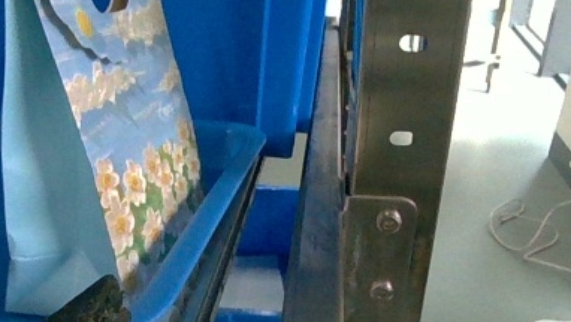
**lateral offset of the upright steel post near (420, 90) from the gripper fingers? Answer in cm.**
Roughly 3.3 centimetres to the right for the upright steel post near (420, 90).

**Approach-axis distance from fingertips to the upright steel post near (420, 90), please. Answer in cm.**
Roughly 17.7 centimetres ahead of the tips.

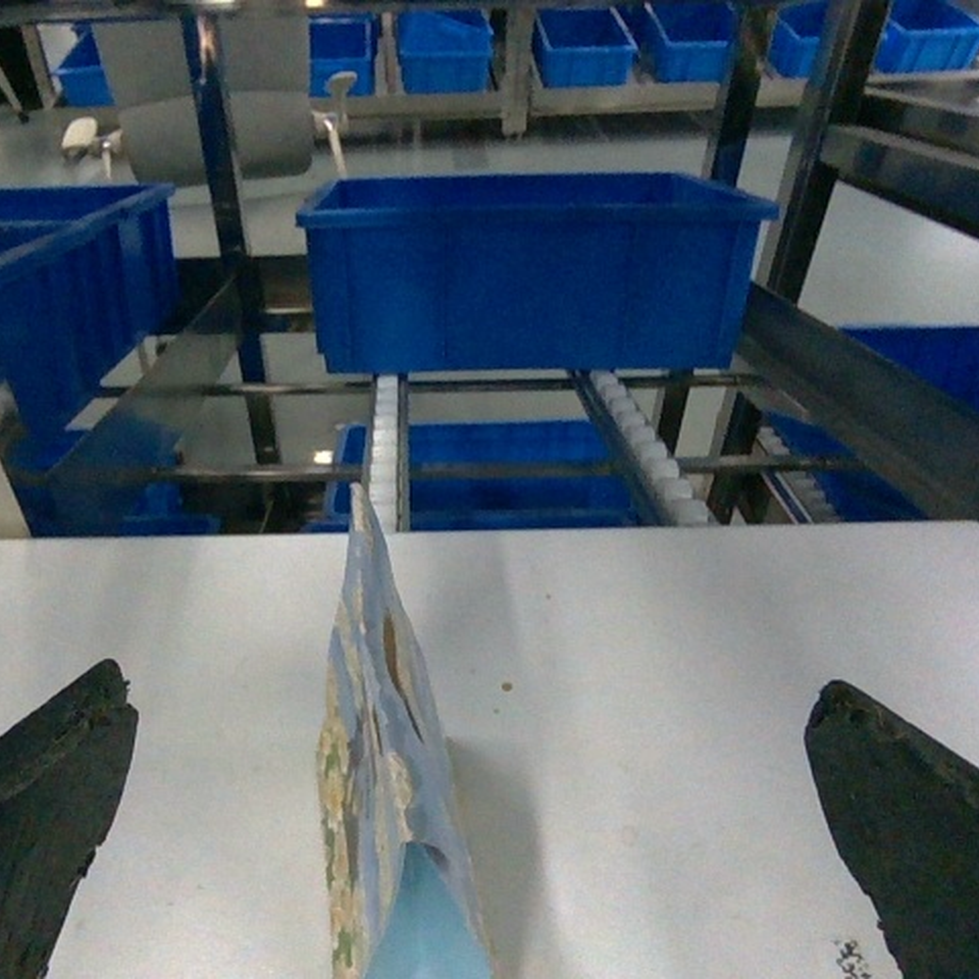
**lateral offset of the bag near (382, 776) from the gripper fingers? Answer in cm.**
Roughly 1.4 centimetres to the left for the bag near (382, 776).

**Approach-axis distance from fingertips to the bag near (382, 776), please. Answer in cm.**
Roughly 7.5 centimetres ahead of the tips.

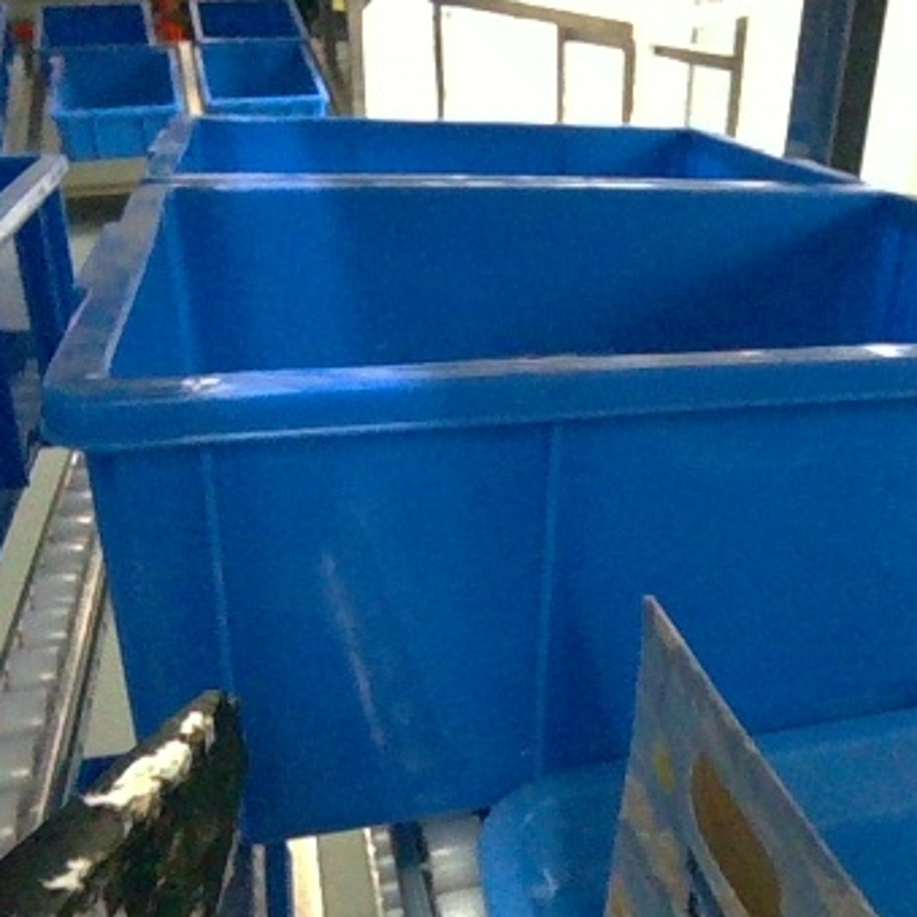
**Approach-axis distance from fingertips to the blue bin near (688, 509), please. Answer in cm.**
Roughly 22.6 centimetres ahead of the tips.

